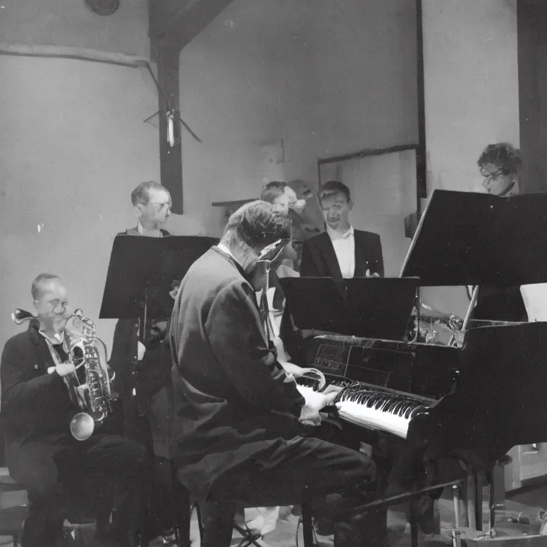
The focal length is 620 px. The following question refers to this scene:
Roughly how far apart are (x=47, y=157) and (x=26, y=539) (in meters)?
1.75

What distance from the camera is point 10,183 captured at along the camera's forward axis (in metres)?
2.81

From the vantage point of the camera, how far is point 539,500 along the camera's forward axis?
322 centimetres

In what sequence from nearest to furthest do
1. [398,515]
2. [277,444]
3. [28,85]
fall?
[277,444] < [28,85] < [398,515]

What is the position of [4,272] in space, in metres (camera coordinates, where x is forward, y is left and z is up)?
(2.83, 1.22, 0.00)

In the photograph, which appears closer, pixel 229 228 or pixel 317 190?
pixel 229 228

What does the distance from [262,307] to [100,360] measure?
31.4 inches

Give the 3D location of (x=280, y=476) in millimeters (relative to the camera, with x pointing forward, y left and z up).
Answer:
(2362, -26, -768)

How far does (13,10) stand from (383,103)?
5.89 feet

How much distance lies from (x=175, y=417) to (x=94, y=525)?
3.13 feet

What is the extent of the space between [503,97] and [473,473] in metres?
1.80

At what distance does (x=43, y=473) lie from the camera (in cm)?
286

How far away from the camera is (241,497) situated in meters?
2.35

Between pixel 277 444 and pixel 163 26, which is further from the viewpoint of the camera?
pixel 163 26

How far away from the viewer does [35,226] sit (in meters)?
2.83

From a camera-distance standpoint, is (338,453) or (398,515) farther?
(398,515)

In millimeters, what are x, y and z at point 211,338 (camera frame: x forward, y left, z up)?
(2226, 220, -231)

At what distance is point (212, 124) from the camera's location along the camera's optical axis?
298 centimetres

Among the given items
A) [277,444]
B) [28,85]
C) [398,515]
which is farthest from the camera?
[398,515]

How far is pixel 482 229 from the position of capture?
2.30 metres

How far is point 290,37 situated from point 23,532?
264 cm

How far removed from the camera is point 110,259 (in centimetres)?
288

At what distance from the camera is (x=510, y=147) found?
3108mm
